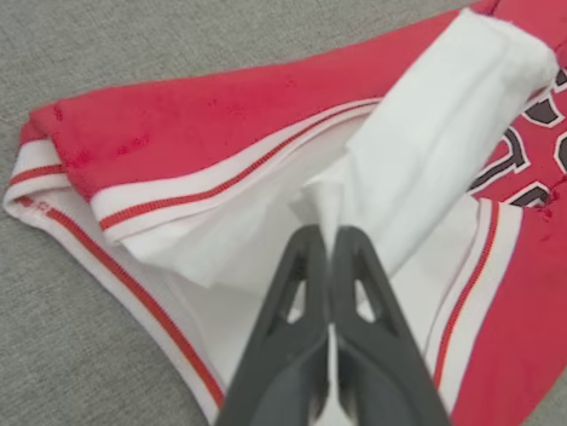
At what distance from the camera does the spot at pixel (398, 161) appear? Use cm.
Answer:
14.1 centimeters
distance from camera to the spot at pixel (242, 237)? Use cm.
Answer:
18.7 centimeters
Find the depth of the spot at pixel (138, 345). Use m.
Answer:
0.188 meters
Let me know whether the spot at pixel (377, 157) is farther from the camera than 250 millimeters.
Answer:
no
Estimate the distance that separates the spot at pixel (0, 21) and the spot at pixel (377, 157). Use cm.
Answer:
16.2 centimeters
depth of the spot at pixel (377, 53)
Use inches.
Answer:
10.3 inches
